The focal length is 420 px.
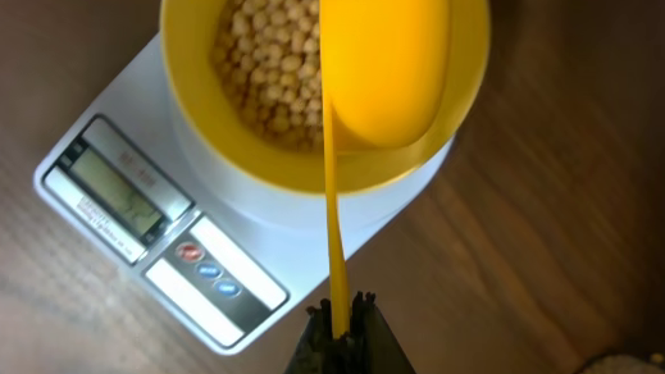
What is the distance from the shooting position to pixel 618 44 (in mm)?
239

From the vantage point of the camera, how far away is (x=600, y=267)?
26.1cm

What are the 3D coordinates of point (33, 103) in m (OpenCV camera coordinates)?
(-0.167, -0.047, 0.231)

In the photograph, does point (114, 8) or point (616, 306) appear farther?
point (616, 306)

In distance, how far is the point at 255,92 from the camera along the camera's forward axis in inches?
7.35

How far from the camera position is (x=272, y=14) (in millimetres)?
178

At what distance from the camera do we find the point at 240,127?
0.589ft

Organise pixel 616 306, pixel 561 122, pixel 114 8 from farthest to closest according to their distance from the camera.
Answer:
pixel 616 306
pixel 561 122
pixel 114 8

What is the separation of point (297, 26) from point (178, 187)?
104 mm

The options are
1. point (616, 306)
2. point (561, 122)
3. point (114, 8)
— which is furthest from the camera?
point (616, 306)

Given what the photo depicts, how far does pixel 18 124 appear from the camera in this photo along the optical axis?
0.232m

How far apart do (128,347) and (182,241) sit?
0.292ft

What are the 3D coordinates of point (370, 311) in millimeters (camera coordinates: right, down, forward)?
(8, 26, 85)

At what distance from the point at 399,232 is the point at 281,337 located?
0.325ft

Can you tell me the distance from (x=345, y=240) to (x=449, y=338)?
105 millimetres

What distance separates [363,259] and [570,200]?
0.434 ft

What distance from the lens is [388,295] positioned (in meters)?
0.258

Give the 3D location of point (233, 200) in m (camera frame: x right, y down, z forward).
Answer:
(-0.049, 0.007, 0.207)

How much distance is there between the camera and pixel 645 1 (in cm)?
23.5

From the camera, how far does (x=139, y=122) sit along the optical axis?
0.212 metres

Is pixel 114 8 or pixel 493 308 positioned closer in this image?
pixel 114 8

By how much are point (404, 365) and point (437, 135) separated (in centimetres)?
10.7

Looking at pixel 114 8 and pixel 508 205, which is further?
pixel 508 205
